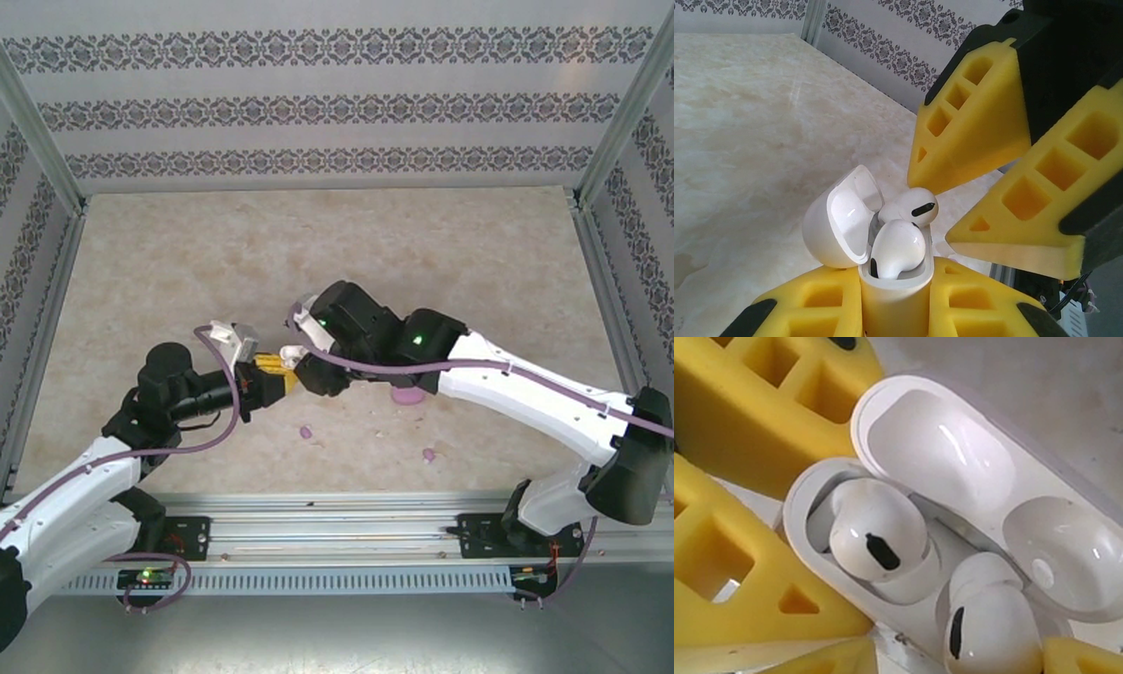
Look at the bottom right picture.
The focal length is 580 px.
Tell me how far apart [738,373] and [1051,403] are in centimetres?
23.6

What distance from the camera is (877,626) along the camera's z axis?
0.328 ft

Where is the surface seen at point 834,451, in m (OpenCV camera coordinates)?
(-0.011, -0.010, 0.103)

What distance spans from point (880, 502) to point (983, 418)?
2.1 cm

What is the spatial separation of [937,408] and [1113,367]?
0.242 metres

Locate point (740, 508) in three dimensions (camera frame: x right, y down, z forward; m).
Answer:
(-0.024, 0.000, 0.092)

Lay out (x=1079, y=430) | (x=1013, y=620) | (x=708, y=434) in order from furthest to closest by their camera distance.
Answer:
(x=1079, y=430) > (x=708, y=434) > (x=1013, y=620)

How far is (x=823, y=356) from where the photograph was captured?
0.104 meters

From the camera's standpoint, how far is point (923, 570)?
0.097 m

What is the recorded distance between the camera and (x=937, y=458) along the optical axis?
97 mm

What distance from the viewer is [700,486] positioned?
9.0 centimetres

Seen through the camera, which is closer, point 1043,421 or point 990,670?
point 990,670

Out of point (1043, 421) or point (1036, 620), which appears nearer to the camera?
point (1036, 620)

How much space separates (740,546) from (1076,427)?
0.243 m

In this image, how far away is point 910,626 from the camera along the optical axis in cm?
9.9

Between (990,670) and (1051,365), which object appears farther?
(1051,365)

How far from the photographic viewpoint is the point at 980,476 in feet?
0.312

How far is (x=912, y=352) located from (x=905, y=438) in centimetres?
24.0

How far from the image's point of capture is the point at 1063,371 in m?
0.304

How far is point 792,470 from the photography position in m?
0.113

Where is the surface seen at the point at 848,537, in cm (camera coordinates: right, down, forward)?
(-0.7, 0.5, 9.0)

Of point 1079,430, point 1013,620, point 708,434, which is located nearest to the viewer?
point 1013,620
